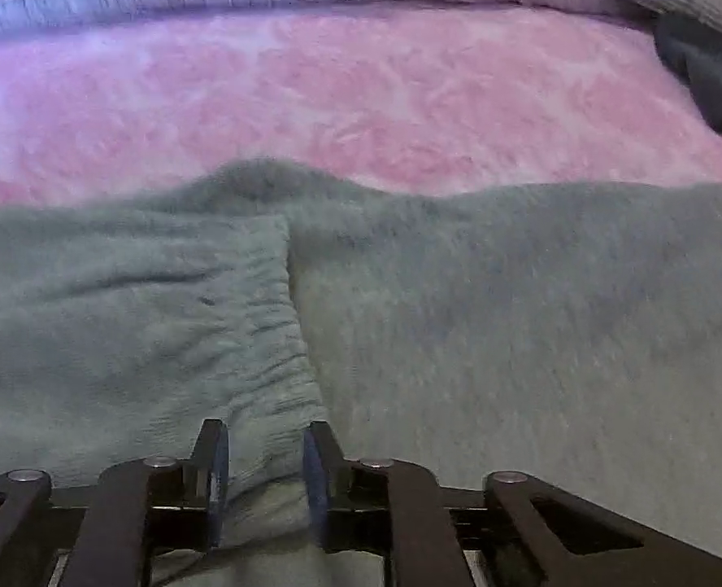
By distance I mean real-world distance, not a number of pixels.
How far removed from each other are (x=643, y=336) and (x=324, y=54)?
1.291 feet

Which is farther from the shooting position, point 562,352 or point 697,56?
point 697,56

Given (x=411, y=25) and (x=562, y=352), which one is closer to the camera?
(x=562, y=352)

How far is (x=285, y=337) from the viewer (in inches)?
7.72

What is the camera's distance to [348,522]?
0.305 feet

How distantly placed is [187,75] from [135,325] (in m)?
0.341

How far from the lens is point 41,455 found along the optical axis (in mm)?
153

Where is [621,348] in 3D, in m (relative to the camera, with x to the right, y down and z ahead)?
(0.105, 0.022, 0.228)

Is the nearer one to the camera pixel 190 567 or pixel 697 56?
pixel 190 567

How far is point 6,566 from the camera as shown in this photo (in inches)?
2.33

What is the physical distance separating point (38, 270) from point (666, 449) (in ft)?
0.791

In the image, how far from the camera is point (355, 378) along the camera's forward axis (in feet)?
0.684

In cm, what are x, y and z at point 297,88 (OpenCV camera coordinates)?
(-4.5, -15.9, 45.2)

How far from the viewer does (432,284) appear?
0.806ft

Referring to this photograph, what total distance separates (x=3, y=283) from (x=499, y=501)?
19.7 centimetres

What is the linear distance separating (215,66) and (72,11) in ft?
0.868

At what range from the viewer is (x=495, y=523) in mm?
84

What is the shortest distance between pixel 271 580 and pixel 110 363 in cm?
8.6

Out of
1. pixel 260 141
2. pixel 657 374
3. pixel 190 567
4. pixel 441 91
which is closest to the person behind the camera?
pixel 190 567

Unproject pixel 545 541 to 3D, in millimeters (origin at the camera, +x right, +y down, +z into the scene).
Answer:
(25, 32, 73)

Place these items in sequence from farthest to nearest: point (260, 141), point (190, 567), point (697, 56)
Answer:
point (697, 56)
point (260, 141)
point (190, 567)

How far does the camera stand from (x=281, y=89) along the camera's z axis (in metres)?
0.451

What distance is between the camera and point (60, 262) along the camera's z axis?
0.695ft
